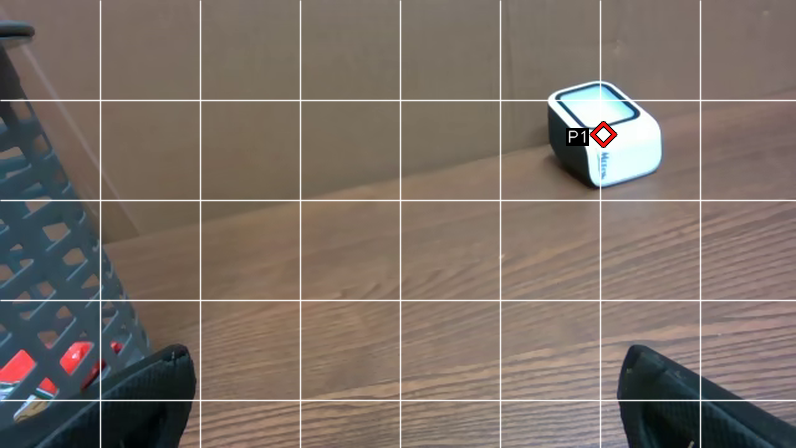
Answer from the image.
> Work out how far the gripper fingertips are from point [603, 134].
0.433m
